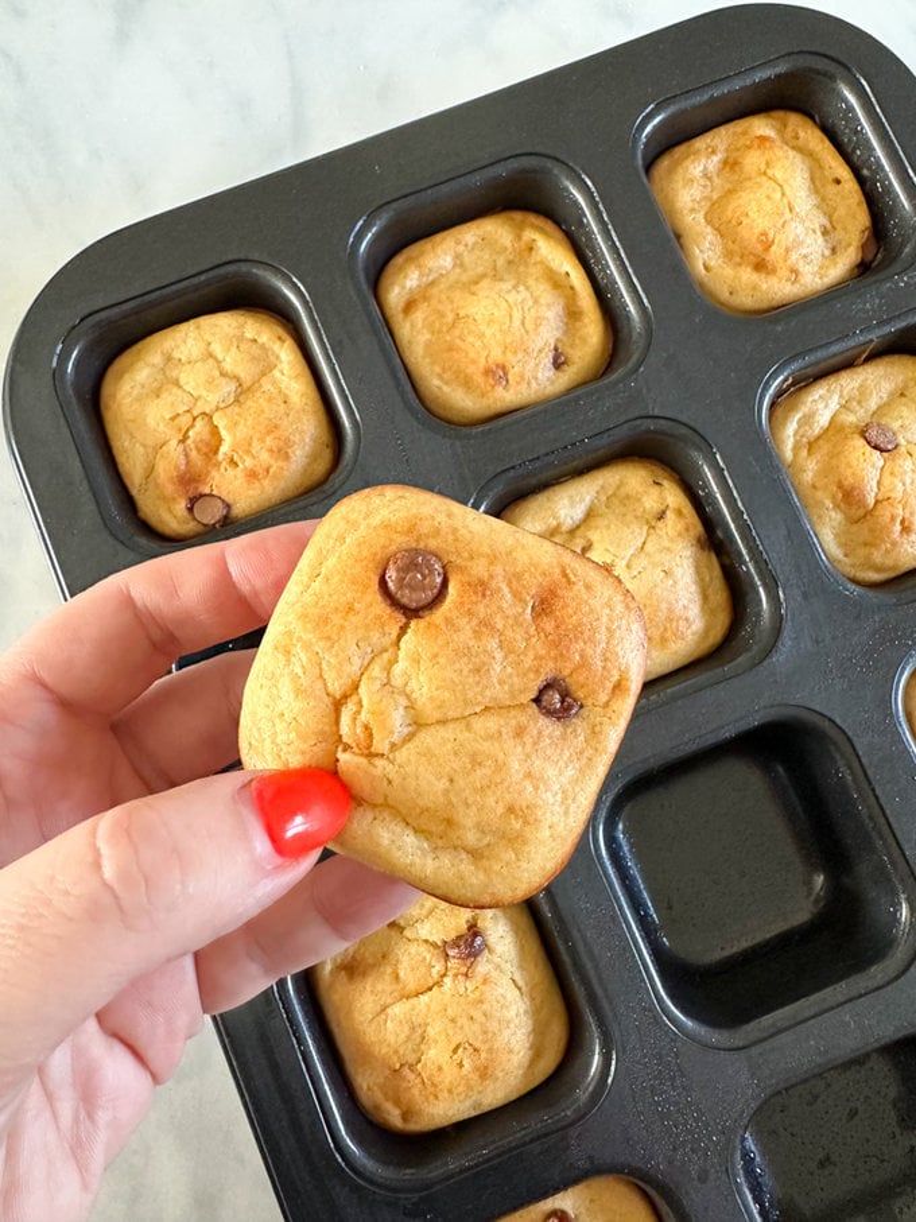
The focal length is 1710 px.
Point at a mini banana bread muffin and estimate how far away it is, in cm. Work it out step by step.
Position in the image: (446, 689)
Opposite edges: (337, 507), (559, 866)
Apparent span = √((559 − 337)² + (866 − 507)²) = 422 px
True span ≈ 6.2 cm
Distance from the camera = focal length × true span / apparent span = 1710 × 6.2 / 422 = 25.1 cm
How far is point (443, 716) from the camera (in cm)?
24.9
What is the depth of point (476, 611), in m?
0.247
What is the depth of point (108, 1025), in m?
0.312
